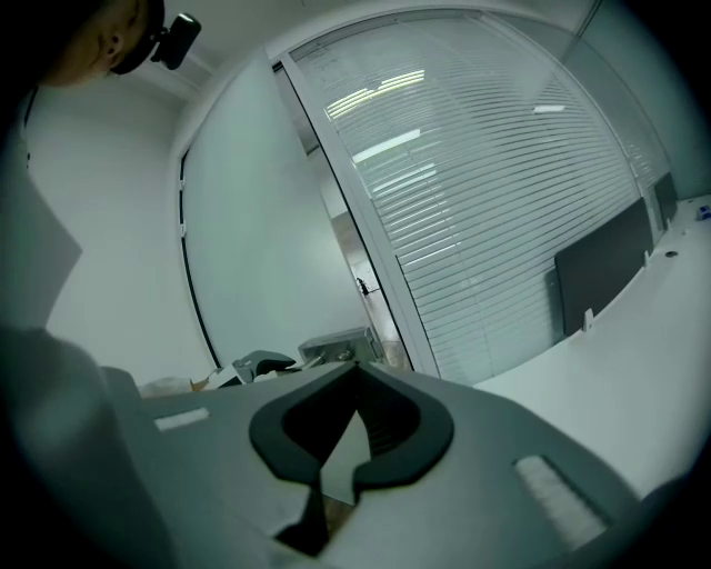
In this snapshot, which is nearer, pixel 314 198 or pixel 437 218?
pixel 437 218

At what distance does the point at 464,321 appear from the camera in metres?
0.372

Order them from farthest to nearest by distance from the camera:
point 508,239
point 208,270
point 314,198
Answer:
point 208,270 → point 314,198 → point 508,239

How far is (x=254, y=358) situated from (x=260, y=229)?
42.5 centimetres

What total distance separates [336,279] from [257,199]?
1.315ft

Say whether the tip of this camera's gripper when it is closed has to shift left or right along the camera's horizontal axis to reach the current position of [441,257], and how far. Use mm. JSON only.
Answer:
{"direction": "right", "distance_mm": 208}

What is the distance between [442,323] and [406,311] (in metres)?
0.104

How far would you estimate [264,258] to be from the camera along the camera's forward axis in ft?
1.649

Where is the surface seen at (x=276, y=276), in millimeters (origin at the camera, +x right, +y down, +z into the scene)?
(-256, -17, 497)

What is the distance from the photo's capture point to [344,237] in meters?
0.436

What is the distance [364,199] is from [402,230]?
122mm

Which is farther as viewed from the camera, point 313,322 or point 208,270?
point 208,270

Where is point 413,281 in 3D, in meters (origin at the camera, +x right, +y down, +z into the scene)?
(0.137, 0.001, 0.394)

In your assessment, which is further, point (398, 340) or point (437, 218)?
point (398, 340)

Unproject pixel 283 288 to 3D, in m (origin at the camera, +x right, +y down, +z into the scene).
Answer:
(-0.228, 0.022, 0.494)

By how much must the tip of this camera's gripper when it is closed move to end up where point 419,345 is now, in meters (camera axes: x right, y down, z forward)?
(0.158, 0.103, 0.275)

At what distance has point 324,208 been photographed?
0.441 metres

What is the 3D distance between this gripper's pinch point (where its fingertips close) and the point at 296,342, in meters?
0.460

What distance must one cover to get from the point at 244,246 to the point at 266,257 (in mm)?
113

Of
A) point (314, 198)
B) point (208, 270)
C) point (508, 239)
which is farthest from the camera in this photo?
point (208, 270)

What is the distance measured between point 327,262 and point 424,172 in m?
0.348

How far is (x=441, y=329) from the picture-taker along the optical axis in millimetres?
387

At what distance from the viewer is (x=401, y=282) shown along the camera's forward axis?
1.252 feet

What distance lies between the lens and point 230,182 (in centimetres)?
52.4

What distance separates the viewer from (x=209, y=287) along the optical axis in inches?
23.58

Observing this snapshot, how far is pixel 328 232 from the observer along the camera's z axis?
0.445 metres

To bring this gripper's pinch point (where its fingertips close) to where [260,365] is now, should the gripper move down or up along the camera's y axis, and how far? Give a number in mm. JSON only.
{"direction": "down", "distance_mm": 84}
